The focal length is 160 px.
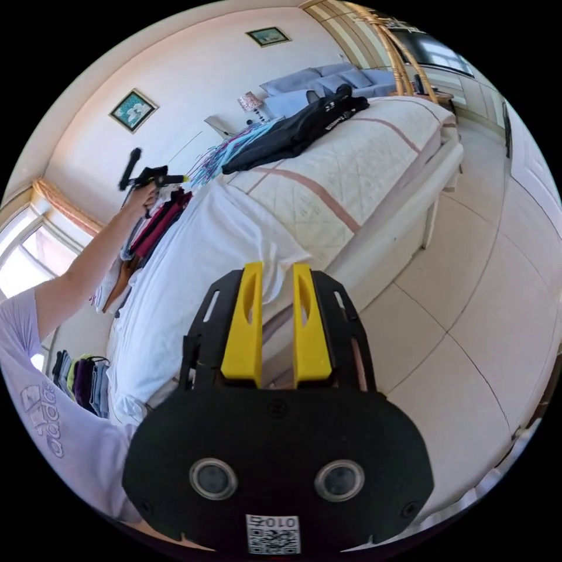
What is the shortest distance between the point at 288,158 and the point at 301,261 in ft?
0.62

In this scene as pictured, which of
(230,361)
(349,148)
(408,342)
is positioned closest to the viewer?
(230,361)

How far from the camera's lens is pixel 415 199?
0.20 meters

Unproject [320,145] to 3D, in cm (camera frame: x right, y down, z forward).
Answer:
(5.8, -21.4, 19.2)

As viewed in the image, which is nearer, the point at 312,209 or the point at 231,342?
the point at 231,342

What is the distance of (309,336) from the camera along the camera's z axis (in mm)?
73

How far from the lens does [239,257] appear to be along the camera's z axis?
196 mm

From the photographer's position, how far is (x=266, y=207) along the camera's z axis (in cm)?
20.0

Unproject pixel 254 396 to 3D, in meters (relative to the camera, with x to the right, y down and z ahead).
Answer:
(-0.009, 0.037, 0.048)

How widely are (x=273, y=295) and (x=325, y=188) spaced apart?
144 mm

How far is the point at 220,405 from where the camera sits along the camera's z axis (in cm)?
4.4

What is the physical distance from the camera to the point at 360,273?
23.3cm

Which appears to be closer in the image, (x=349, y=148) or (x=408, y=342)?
(x=349, y=148)

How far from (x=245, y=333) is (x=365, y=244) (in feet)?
0.67

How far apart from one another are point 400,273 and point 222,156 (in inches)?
41.34

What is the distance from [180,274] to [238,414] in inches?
11.13

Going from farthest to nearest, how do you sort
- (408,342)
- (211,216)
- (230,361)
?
(408,342)
(211,216)
(230,361)

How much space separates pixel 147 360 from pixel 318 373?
1.098 feet

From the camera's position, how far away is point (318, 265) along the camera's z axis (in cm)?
19.0

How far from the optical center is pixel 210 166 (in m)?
0.69

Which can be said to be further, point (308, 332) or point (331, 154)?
point (331, 154)

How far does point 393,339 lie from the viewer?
0.53 metres

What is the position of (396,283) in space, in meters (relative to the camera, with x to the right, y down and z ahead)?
(0.488, -0.017, 0.608)
